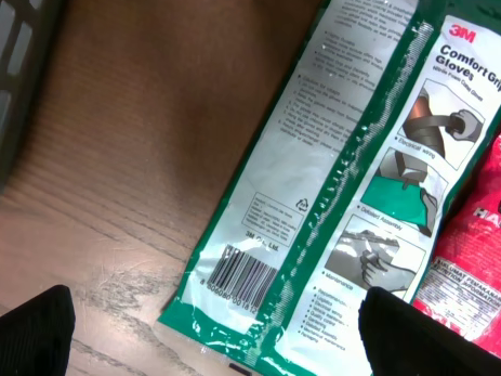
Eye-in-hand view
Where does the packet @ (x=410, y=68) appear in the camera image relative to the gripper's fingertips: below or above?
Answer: above
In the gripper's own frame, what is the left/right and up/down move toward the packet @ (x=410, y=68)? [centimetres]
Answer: right 12.1 cm, up 4.0 cm
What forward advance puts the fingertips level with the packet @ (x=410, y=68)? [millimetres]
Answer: 154 mm
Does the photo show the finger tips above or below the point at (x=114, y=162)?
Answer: below
